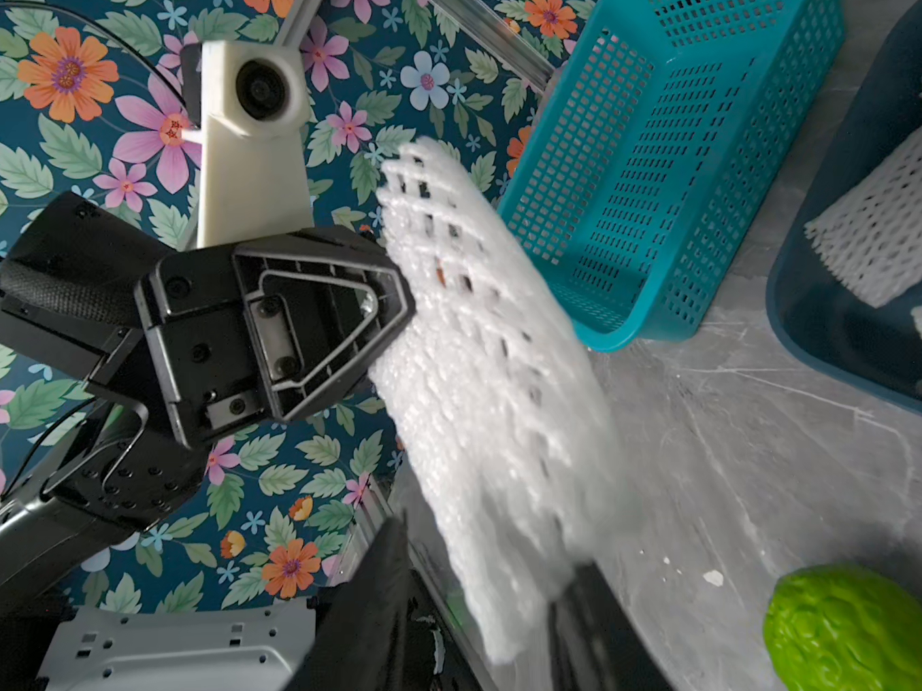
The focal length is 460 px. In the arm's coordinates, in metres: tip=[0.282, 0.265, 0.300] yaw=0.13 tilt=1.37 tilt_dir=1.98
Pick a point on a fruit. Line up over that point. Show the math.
Fruit: at (856, 643)
Spot straight below the gripper: (465, 540)
Gap right in the image ~ -0.014 m (as if seen from straight overhead; perspective puts the point's pixel right of the landing spot)
Gap up in the image ~ 0.005 m (as if seen from straight overhead; perspective puts the point's pixel below the landing spot)
Image right, in the arm's axes = (cos(yaw), sin(yaw)) = (cos(0.13), sin(0.13)) = (0.992, 0.130)
Image up, in the arm's axes = (-sin(yaw), cos(yaw)) = (-0.130, 0.992)
Move = gap right * image right + gap up * image up = -0.014 * (0.992, 0.130) + 0.005 * (-0.130, 0.992) = (-0.015, 0.003) m
Goal = tip + move = (0.282, 0.265) + (-0.015, 0.003) = (0.267, 0.268) m
Distance to move = sqrt((-0.015)**2 + 0.003**2) = 0.015 m
Lined up before moving (within 0.02 m)? 0.015 < 0.02, so yes
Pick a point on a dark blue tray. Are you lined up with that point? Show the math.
Dark blue tray: at (856, 343)
Spot straight below the gripper: (465, 540)
Gap right in the image ~ 0.044 m
Gap up in the image ~ 0.148 m
Image right, in the arm's axes = (cos(yaw), sin(yaw)) = (cos(0.13), sin(0.13)) = (0.992, 0.130)
Image up, in the arm's axes = (-sin(yaw), cos(yaw)) = (-0.130, 0.992)
Move = gap right * image right + gap up * image up = 0.044 * (0.992, 0.130) + 0.148 * (-0.130, 0.992) = (0.024, 0.153) m
Goal = tip + move = (0.282, 0.265) + (0.024, 0.153) = (0.306, 0.418) m
Distance to move = sqrt(0.024**2 + 0.153**2) = 0.155 m
Lined up (within 0.02 m)? 0.155 >= 0.02, so no
